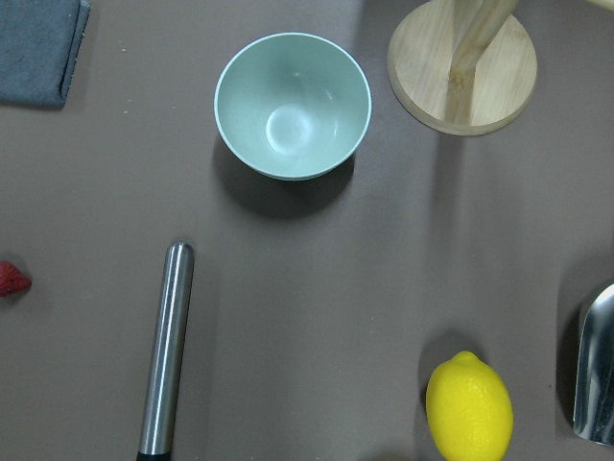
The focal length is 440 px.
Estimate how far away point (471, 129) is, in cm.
43.0
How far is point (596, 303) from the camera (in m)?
0.37
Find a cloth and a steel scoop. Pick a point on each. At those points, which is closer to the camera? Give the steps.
Cloth: pixel (41, 31), depth ≈ 43.9 cm
Steel scoop: pixel (593, 405), depth ≈ 37.6 cm
Depths: 37.6 < 43.9
Closer: steel scoop
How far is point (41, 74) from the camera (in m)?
0.43
